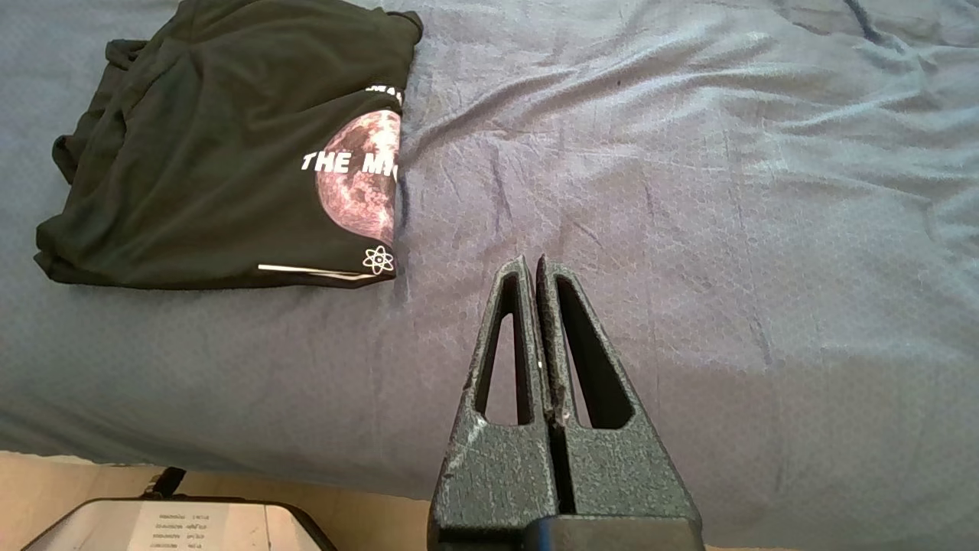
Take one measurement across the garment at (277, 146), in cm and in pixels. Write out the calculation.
Physical size ≈ 26.4 cm
Edges: (74, 133), (398, 155)
Apparent size = √((398 − 74)² + (155 − 133)²) = 325 px
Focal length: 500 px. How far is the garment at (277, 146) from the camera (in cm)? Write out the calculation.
Distance = focal length × physical size / apparent size = 500 × 26.4 / 325 = 40.6 cm
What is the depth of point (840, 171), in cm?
37.1
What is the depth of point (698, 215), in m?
0.36
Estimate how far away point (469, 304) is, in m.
0.34
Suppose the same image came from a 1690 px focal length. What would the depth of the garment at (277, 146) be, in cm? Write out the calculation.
Distance = focal length × physical size / apparent size = 1690 × 26.4 / 325 = 137.3 cm
